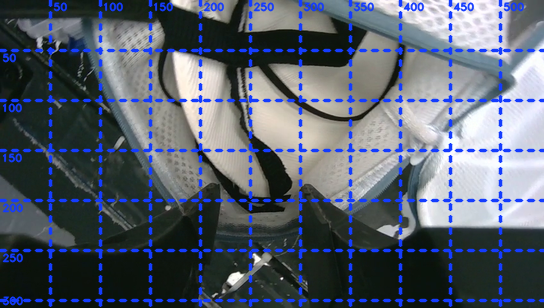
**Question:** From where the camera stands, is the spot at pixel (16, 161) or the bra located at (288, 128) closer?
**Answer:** bra located at (288, 128)

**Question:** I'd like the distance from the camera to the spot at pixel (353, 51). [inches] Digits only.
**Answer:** 7.0

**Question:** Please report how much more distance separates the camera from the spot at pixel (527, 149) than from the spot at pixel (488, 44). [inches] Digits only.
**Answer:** 3.5

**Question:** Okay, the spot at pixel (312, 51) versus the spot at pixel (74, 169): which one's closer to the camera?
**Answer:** spot at pixel (312, 51)

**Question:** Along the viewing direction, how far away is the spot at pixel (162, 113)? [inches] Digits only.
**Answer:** 5.9

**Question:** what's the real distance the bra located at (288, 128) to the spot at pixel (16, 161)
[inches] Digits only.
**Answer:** 11.3

